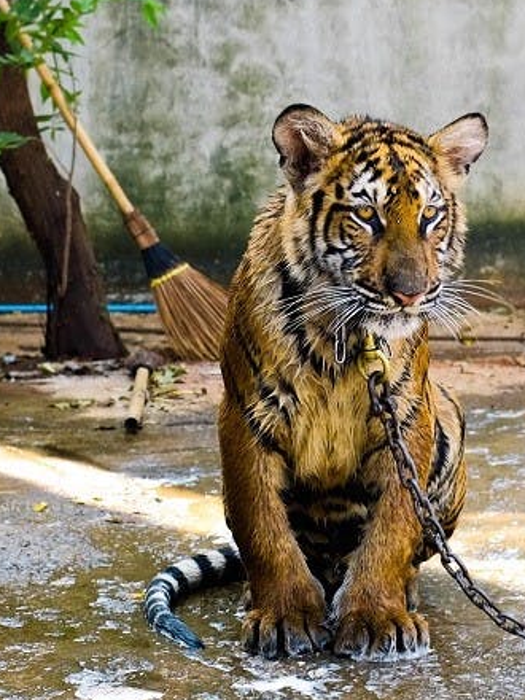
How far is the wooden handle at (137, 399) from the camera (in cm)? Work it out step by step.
Edges: (145, 365), (131, 432)
Physical span ≈ 28.5 cm
Span in the image = sqrt((145 - 131)^2 + (432 - 365)^2) = 68 px
Focal length ≈ 1670 px
Distance = focal length * physical span / span in the image = 1670 * 28.5 / 68 = 699.9 cm
